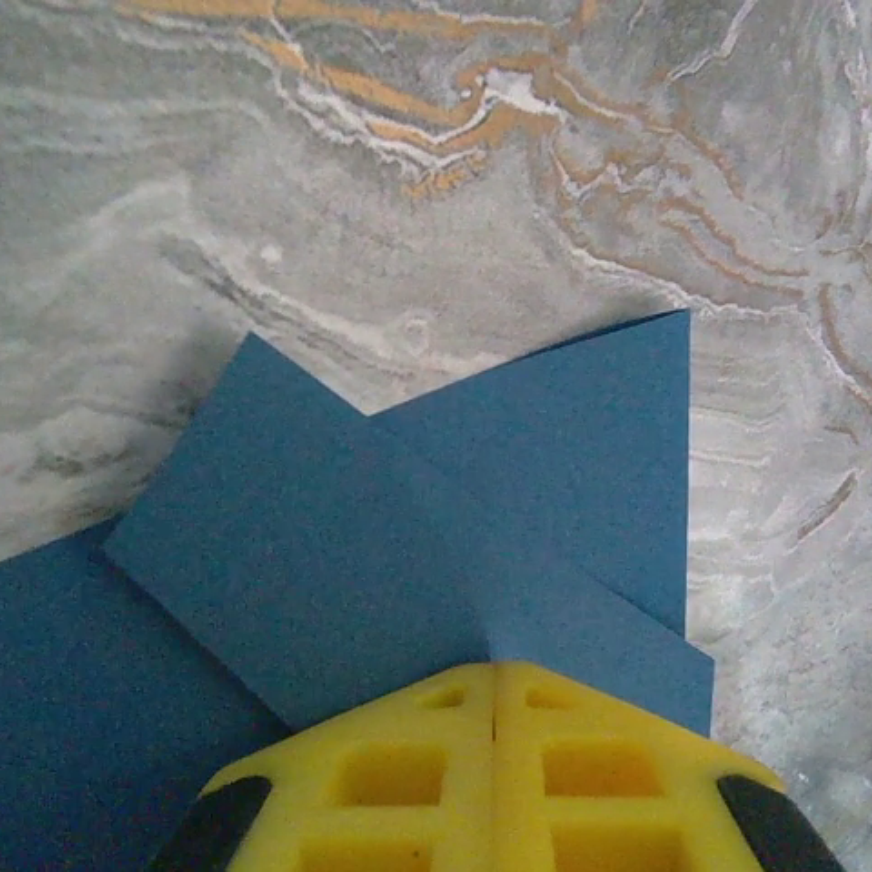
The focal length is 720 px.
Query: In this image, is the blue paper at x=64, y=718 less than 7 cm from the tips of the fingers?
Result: yes
